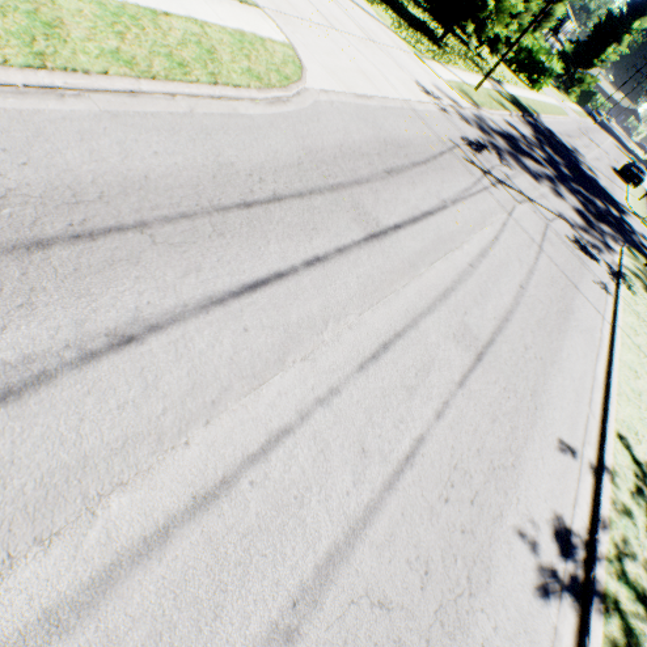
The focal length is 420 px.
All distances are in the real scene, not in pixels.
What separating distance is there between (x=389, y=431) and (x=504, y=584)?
2001mm

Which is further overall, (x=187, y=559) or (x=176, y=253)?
(x=176, y=253)

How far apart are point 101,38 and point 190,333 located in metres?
4.82

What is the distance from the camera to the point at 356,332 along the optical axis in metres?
5.56

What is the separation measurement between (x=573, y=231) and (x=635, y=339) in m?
5.38

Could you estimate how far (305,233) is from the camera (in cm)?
613

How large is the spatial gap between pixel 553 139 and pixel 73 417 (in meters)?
31.8

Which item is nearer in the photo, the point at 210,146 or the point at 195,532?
the point at 195,532

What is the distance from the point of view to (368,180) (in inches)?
323

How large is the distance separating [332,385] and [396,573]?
6.20 ft

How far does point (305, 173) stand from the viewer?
706cm

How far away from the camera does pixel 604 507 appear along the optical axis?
247 inches

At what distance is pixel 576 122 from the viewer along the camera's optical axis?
45.5 m

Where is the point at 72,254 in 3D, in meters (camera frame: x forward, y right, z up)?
(4.01, -2.34, 0.66)

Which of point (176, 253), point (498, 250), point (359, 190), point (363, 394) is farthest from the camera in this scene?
point (498, 250)

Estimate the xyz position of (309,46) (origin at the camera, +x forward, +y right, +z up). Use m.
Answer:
(10.48, -0.35, 7.25)

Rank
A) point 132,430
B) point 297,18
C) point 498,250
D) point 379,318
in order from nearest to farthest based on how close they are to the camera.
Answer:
point 132,430 → point 379,318 → point 498,250 → point 297,18

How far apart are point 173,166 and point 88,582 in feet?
14.7

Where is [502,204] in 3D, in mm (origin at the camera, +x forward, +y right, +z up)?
(12179, 5412, 3605)

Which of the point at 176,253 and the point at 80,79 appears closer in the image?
the point at 176,253

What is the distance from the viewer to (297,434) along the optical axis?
4.27m

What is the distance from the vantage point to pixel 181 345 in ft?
13.5

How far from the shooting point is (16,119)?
14.7 ft
